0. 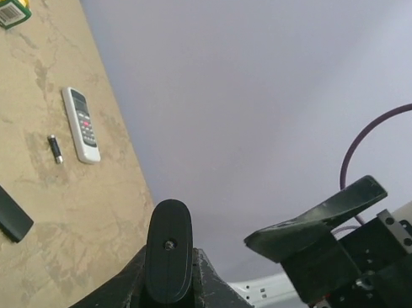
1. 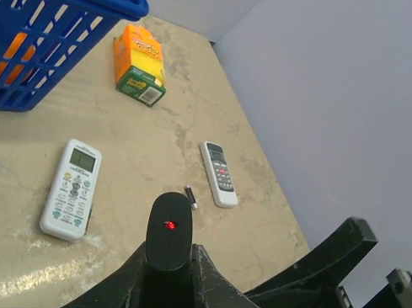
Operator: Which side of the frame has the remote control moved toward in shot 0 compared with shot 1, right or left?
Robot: left
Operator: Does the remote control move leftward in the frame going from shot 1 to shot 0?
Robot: yes
